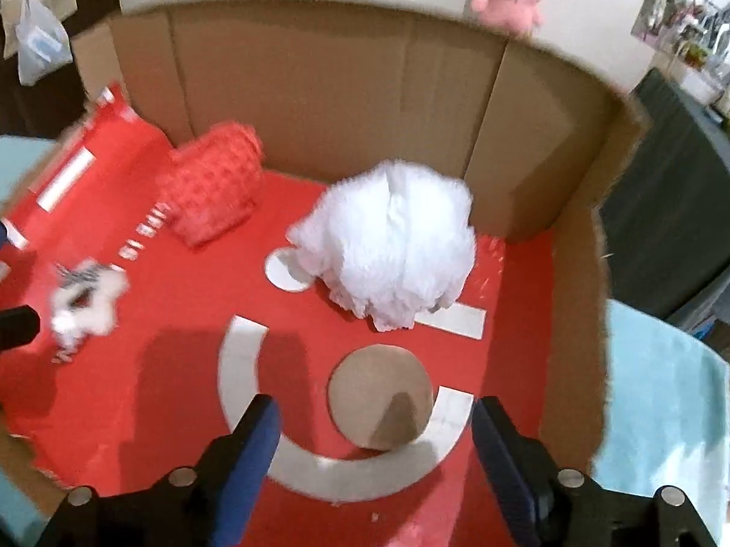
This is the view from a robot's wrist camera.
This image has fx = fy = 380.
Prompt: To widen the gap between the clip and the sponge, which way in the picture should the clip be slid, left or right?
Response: Left.

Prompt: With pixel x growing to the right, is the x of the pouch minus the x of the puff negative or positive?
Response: Negative.

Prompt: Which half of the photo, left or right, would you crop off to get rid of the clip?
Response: Left.

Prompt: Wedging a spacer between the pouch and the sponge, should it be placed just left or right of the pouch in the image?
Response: Right.

